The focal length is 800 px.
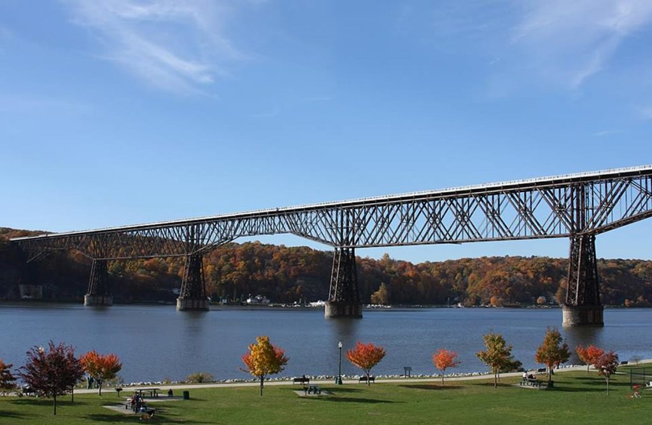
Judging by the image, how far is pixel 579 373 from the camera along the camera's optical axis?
4903 centimetres

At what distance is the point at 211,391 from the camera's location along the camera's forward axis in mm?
38812

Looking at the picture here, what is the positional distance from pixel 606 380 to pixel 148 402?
24740 millimetres

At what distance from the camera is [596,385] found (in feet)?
140

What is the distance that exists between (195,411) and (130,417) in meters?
2.84

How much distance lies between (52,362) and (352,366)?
27350 mm

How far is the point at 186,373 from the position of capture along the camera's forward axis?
169 feet

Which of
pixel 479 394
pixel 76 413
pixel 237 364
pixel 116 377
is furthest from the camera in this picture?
pixel 237 364

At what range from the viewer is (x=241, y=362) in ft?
190

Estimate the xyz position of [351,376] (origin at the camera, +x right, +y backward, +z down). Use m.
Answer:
(1.55, -49.38, 10.13)

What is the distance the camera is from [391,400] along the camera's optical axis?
36719mm

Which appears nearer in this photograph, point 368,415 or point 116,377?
point 368,415

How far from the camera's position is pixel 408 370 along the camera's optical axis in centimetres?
4812

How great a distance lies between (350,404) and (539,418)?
8279 millimetres

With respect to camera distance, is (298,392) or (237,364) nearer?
(298,392)

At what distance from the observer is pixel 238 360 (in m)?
59.8

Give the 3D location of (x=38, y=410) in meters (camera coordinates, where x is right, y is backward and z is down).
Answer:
(-11.41, -31.72, 7.87)

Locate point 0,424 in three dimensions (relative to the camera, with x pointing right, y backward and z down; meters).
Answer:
(-11.34, -27.84, 7.40)

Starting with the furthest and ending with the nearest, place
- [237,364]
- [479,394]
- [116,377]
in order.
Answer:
[237,364], [116,377], [479,394]

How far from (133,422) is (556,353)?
84.3 ft

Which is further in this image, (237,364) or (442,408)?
(237,364)

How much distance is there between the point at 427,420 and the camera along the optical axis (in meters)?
30.6

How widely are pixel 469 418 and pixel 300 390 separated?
11.2 metres
